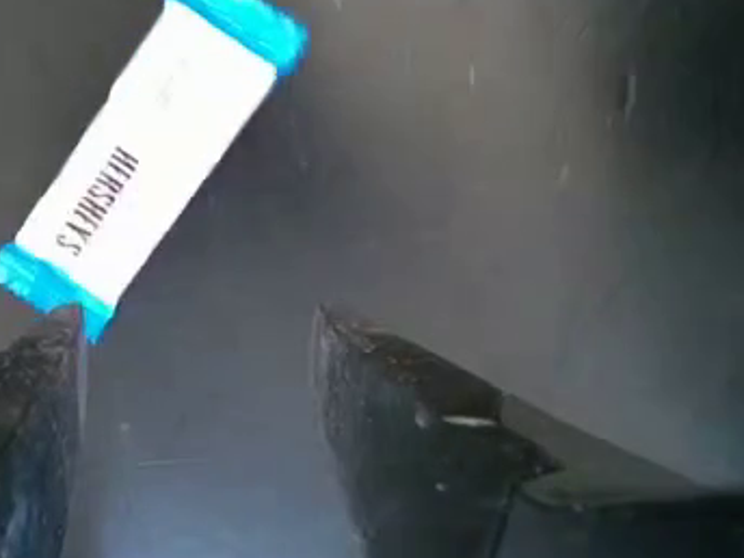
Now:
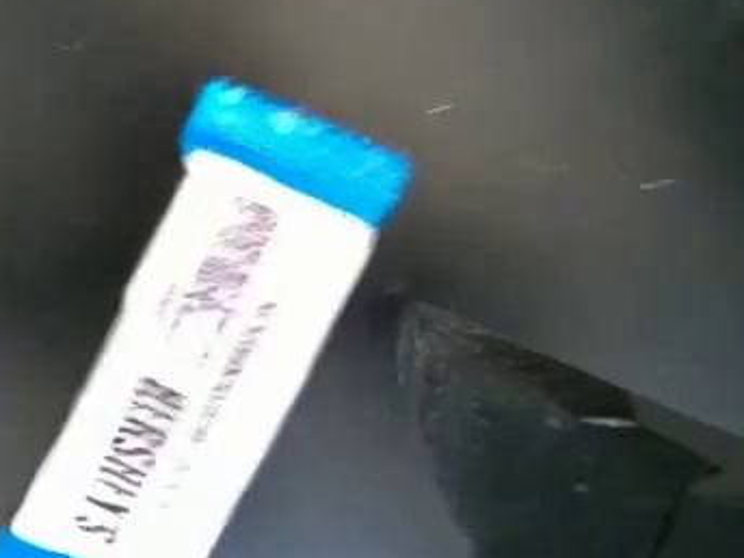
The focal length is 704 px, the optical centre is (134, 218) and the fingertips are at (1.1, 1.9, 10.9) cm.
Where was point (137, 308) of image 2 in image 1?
[118, 96]
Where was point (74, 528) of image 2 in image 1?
[55, 243]
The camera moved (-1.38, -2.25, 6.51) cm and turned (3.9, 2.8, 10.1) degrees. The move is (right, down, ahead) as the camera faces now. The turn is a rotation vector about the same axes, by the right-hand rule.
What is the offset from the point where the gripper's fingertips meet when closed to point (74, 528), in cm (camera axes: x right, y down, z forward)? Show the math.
Match in image 1: (55, 243)
Lens distortion: small
Without the rotation = (55, 243) rotated by (-3.9, -2.8, -10.1) degrees = (30, 308)
Disparity in y = 308 - 528 = -220 px
Pixels from centre = 308 - 218 = 90 px
Depth = (focal length * move down - pixels from centre * move ahead) / disparity = (704 * (-2.25) - 90 * 6.51) / (-220) = (-1584 - 585.9) / (-220) = -2169.9 / (-220) = 9.9 cm
Right of the camera = (x - centre x) * depth / focal length = (74 - 134) * 9.9 / 704 = -0.8 cm
Down from the camera = (y - centre y) * depth / focal length = (528 - 218) * 9.9 / 704 = 4.4 cm
Offset = (right, down, depth) - fingertips = (-0.8, 4.4, 9.9) - (1.1, 1.9, 10.9) = (-1.9, 2.5, -1.0) cm
Between the fingers? no
